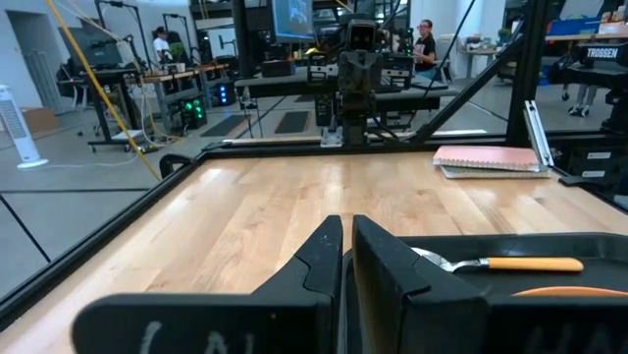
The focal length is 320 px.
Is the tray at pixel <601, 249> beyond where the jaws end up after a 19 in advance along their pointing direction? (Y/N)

N

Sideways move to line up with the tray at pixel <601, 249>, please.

right by 30.9 cm

